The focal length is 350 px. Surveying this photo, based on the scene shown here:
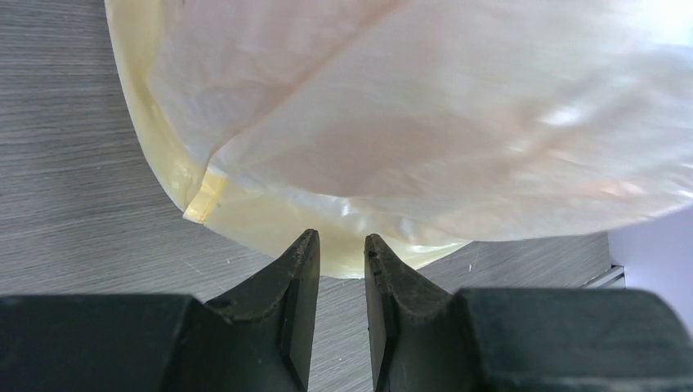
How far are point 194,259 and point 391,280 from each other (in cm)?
22.0

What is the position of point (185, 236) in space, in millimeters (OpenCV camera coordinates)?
(-122, 29, 266)

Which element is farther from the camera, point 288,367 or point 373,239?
point 373,239

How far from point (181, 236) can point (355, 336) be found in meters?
0.188

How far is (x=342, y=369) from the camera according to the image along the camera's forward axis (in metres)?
0.334

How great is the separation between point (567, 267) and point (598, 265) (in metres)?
0.102

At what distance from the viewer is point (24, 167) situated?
219 mm

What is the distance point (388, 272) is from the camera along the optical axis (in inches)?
3.83

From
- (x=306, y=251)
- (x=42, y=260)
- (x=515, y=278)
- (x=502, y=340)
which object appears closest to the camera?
(x=502, y=340)

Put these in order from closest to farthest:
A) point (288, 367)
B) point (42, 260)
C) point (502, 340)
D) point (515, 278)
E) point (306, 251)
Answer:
point (502, 340), point (288, 367), point (306, 251), point (42, 260), point (515, 278)

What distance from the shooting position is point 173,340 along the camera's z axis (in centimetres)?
3.2

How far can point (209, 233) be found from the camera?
0.275 m

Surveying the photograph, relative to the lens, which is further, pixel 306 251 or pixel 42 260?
pixel 42 260

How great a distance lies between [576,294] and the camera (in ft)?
0.112

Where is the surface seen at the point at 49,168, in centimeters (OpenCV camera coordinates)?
(-19.2, -1.9, 22.6)

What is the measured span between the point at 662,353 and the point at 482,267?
43.9 cm

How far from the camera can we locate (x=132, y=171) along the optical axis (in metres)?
0.250

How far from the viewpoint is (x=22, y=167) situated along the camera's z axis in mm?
219

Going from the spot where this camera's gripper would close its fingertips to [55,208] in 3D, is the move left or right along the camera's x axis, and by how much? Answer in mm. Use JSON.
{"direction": "left", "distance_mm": 187}

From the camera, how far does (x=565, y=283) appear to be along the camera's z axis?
53.7 cm

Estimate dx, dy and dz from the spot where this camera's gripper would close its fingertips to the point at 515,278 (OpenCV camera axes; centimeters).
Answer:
(23.1, 9.1, 32.5)

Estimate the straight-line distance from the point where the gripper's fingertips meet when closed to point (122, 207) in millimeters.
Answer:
183

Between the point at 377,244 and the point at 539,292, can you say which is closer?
the point at 539,292

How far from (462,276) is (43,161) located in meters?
0.405

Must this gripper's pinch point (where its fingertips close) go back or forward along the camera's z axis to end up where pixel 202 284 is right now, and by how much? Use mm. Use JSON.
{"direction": "forward", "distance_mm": 123}

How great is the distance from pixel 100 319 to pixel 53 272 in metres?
0.258

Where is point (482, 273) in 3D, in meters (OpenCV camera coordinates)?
(0.170, 0.093, 0.439)
